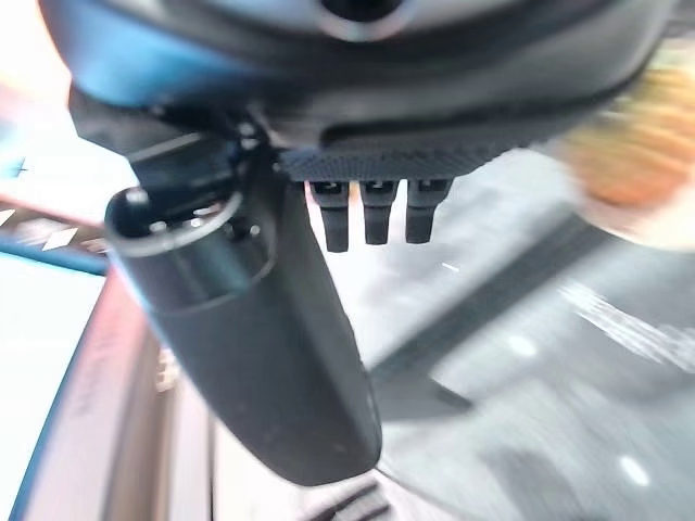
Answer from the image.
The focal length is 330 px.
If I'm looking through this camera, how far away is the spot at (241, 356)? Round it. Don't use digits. Seven centimetres
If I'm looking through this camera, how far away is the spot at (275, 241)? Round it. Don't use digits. Six centimetres
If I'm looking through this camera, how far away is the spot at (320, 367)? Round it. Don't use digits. Eight centimetres
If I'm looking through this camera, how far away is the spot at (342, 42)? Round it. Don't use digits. Four centimetres
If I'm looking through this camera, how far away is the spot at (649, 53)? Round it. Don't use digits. Five centimetres
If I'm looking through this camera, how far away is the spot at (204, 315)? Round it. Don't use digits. Six centimetres
